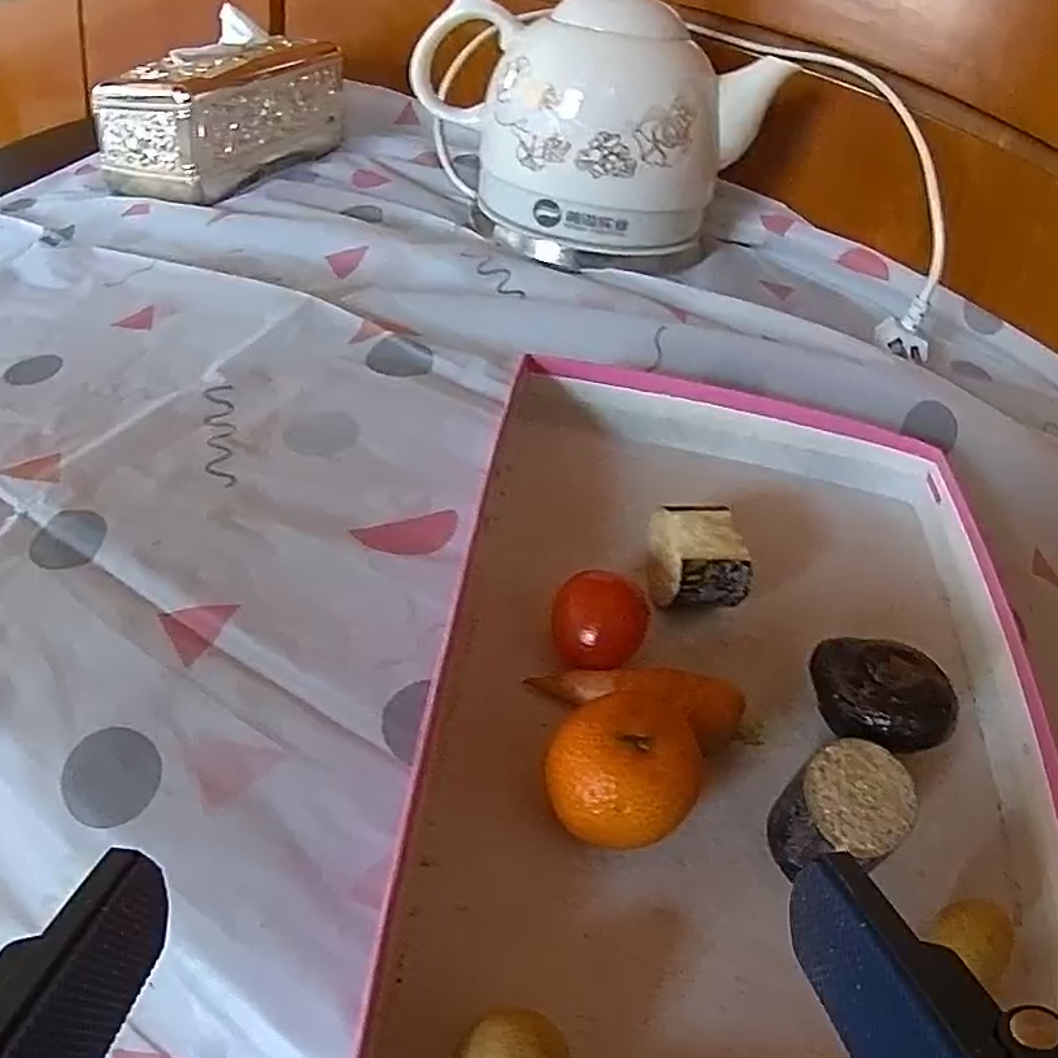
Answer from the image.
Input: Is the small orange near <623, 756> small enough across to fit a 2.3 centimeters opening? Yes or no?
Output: no
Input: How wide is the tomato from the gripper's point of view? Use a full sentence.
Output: The tomato is approximately 2.9 centimeters in width.
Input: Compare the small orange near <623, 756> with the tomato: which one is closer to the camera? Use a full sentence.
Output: Measured from the camera, the closer of the small orange near <623, 756> and the tomato is the small orange.
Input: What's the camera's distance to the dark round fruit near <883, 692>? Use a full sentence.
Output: The dark round fruit near <883, 692> is at a depth of 21.0 centimeters.
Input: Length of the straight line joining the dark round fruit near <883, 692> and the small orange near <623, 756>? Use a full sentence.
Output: The actual distance between the dark round fruit near <883, 692> and the small orange near <623, 756> is close to 8.8 centimeters.
